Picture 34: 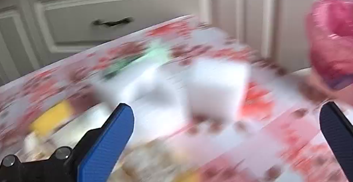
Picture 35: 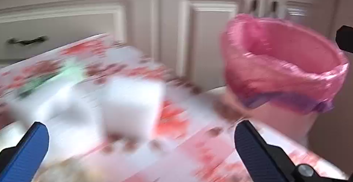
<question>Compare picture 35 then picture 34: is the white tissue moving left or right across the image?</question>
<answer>right</answer>
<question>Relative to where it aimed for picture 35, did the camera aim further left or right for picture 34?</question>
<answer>left</answer>
